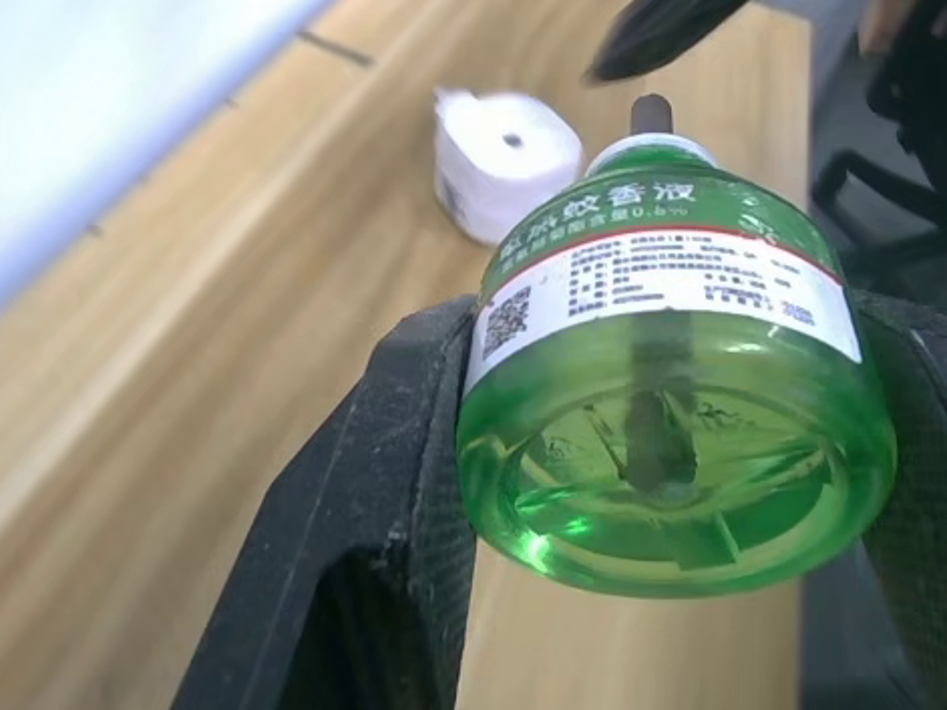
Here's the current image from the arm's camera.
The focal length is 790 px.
[request] Width of the green bottle at (676, 429) please. Answer in meters.
[reply] 0.040
[request] What's the range from the camera to the green bottle at (676, 429)? Answer in meters.
[reply] 0.072
